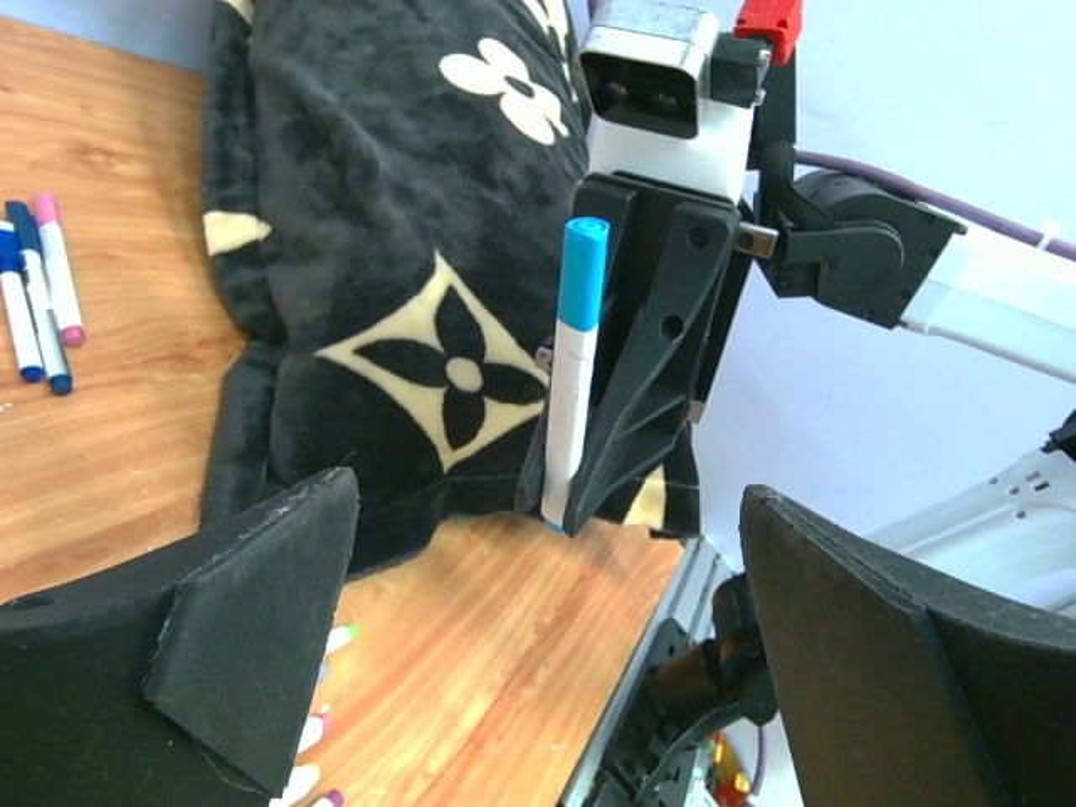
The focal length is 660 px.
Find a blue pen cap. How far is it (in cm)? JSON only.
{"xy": [584, 234], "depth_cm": 17.5}
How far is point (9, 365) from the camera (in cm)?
33.4
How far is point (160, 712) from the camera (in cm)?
7.6
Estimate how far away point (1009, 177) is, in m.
0.626
